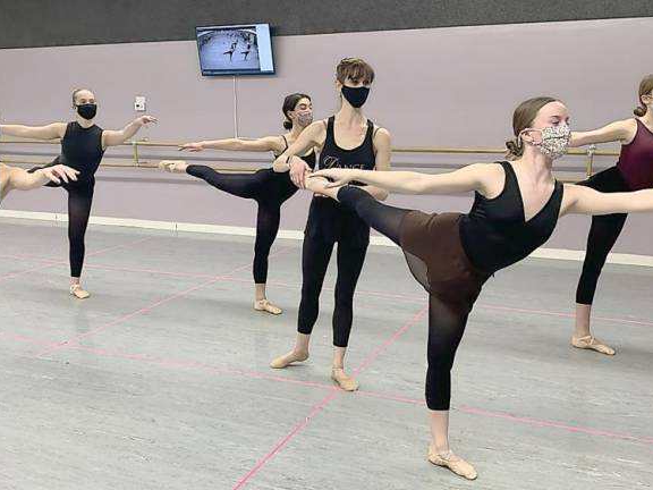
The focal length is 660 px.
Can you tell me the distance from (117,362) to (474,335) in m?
1.99

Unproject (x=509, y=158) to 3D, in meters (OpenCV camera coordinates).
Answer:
(0.63, -0.30, 2.25)

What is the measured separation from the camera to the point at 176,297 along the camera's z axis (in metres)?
4.66

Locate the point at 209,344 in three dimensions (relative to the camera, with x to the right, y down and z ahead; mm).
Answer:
(-659, 558, 3738)

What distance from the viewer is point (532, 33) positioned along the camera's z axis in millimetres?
5537

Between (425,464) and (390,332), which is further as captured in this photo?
(390,332)

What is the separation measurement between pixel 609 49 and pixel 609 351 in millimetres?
2926

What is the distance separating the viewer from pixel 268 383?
10.4 ft

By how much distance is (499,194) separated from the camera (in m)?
2.04

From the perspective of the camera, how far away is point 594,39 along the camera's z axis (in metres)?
5.36

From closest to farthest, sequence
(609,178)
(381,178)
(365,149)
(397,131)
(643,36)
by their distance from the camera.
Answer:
(381,178) < (365,149) < (609,178) < (643,36) < (397,131)

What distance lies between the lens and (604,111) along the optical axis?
543 centimetres

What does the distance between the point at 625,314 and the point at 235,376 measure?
254 centimetres

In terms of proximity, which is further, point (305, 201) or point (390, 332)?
point (305, 201)

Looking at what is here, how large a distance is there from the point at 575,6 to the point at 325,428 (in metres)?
4.30

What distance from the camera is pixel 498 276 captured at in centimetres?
509

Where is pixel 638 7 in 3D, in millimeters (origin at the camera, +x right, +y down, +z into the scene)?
(2484, -1889, 5211)

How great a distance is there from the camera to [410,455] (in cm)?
251

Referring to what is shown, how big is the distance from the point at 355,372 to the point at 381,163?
109cm

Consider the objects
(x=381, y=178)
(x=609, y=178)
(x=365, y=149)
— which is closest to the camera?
(x=381, y=178)

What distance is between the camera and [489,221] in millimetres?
2061

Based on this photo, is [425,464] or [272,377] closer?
[425,464]

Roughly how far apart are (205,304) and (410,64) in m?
3.00
